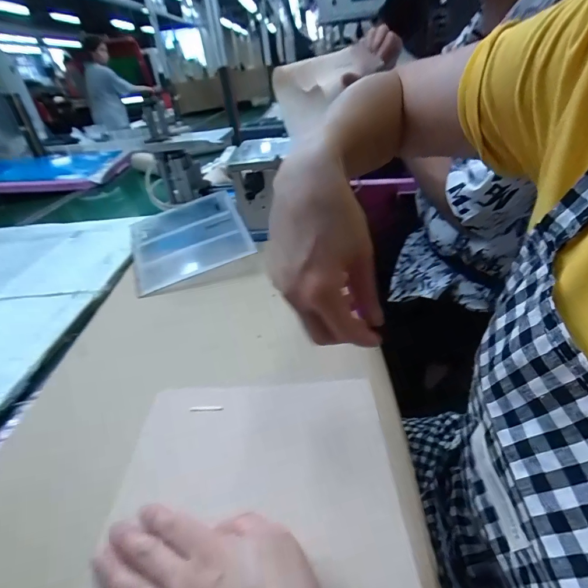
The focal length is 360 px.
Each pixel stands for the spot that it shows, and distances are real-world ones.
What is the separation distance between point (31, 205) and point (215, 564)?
1.327 m

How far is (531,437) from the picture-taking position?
18.4 centimetres

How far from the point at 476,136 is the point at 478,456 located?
8.90 inches

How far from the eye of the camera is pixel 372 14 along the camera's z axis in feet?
6.855

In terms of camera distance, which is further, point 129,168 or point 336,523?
point 129,168

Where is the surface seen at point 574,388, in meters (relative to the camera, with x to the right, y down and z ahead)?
(0.133, 0.045, 0.168)

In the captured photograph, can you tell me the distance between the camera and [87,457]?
13.89 inches

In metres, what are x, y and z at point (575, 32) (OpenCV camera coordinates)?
(0.154, -0.143, 0.199)

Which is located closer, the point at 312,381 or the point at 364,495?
the point at 364,495

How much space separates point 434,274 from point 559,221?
1.833 feet

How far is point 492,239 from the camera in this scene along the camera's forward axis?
2.045ft

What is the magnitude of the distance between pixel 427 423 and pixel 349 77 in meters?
0.540

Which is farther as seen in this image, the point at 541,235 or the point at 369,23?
the point at 369,23

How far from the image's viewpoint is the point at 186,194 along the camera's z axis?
0.745 m

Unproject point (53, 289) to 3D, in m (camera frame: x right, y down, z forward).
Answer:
(-0.378, -0.007, 0.563)

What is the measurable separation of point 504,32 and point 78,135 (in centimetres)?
206.7

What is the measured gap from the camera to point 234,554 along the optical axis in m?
0.198

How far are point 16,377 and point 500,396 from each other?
0.472 m

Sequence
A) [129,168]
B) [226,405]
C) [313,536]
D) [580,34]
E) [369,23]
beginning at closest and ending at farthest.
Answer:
[580,34] → [313,536] → [226,405] → [129,168] → [369,23]

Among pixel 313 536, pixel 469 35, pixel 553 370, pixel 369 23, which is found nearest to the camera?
pixel 553 370

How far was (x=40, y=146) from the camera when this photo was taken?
1.589m

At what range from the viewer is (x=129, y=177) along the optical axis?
4.304 ft

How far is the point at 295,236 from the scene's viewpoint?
0.225 m
